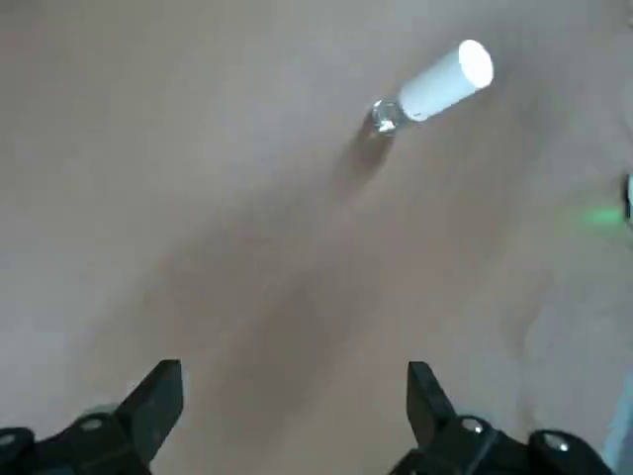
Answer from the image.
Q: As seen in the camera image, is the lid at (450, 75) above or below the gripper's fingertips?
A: above
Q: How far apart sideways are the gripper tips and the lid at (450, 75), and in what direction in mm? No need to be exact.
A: right 164
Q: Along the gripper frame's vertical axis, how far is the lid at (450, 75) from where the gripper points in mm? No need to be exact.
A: up 214
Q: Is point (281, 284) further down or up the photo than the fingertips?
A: up
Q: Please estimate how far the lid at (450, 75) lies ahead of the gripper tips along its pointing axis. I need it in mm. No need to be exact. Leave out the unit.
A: 343
